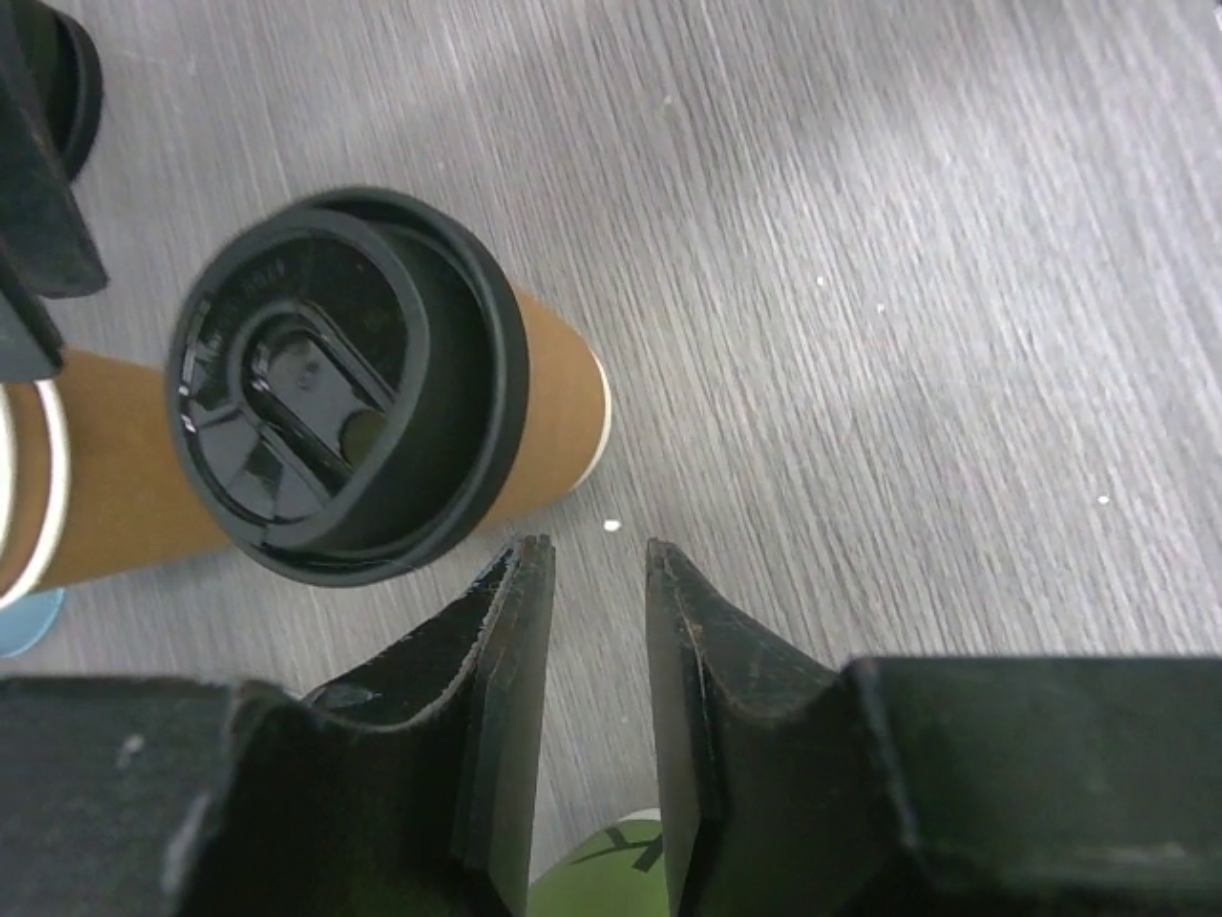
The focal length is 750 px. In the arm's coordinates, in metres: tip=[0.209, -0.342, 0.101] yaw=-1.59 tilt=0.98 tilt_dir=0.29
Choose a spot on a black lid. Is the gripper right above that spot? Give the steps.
Black lid: at (350, 371)
Going straight down, the gripper lands at: (714, 532)
Gap right in the picture ≈ -0.043 m
Gap up in the picture ≈ 0.036 m
Picture right, in the arm's axes = (cos(yaw), sin(yaw)) = (cos(-1.59), sin(-1.59)) = (-0.019, -1.000)
Picture up, in the arm's axes = (-sin(yaw), cos(yaw)) = (1.000, -0.019)
Move = gap right × picture right + gap up × picture up = -0.043 × (-0.019, -1.000) + 0.036 × (1.000, -0.019) = (0.037, 0.042) m
New position = tip + move = (0.209, -0.342) + (0.037, 0.042) = (0.246, -0.300) m
Length of the move = √(0.037² + 0.042²) = 0.056 m
Lined up (within 0.02 m)? 0.056 ≥ 0.02, so no
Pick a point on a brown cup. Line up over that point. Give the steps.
Brown cup: at (138, 514)
Going straight down, the gripper lands at: (714, 532)
Gap right in the picture ≈ -0.163 m
Gap up in the picture ≈ 0.006 m
Picture right, in the arm's axes = (cos(yaw), sin(yaw)) = (cos(-1.59), sin(-1.59)) = (-0.019, -1.000)
Picture up, in the arm's axes = (-sin(yaw), cos(yaw)) = (1.000, -0.019)
Move = gap right × picture right + gap up × picture up = -0.163 × (-0.019, -1.000) + 0.006 × (1.000, -0.019) = (0.009, 0.163) m
New position = tip + move = (0.209, -0.342) + (0.009, 0.163) = (0.218, -0.179) m
Length of the move = √(0.009² + 0.163²) = 0.163 m
Already lined up (within 0.02 m)? 0.163 ≥ 0.02, so no
